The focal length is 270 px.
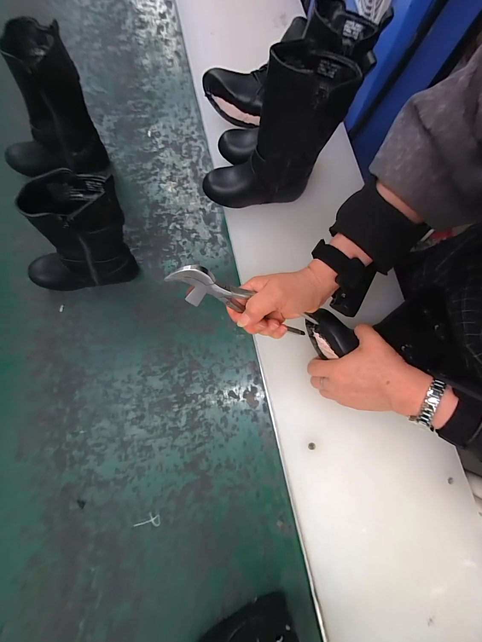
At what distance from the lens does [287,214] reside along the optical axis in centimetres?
44.5

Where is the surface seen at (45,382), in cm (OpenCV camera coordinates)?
(-30.7, 9.6, 42.5)

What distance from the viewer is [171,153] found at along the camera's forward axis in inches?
20.51

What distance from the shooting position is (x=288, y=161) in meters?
0.36

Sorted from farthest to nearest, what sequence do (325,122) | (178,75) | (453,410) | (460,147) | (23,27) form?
1. (178,75)
2. (23,27)
3. (325,122)
4. (453,410)
5. (460,147)

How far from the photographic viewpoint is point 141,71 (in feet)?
1.86

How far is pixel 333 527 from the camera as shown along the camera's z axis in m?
0.36

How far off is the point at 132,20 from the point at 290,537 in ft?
3.43

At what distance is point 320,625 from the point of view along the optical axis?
35.5 centimetres

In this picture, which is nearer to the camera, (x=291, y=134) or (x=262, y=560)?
(x=291, y=134)

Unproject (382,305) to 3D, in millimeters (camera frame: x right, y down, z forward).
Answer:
(220, -24, 419)

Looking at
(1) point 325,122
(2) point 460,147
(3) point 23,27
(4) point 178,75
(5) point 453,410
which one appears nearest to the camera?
(2) point 460,147

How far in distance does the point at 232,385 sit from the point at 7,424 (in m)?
0.35

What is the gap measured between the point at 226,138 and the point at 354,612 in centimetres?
68.1

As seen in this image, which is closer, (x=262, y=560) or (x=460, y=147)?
(x=460, y=147)

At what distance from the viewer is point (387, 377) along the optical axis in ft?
0.97

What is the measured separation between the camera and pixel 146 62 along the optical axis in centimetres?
57.3

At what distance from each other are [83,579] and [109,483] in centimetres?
12.6

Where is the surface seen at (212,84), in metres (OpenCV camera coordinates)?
(-0.046, -0.381, 0.434)

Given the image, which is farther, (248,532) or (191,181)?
(191,181)

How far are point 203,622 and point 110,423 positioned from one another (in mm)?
302

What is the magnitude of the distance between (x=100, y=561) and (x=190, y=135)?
2.378 ft

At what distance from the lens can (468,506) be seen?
37.2cm
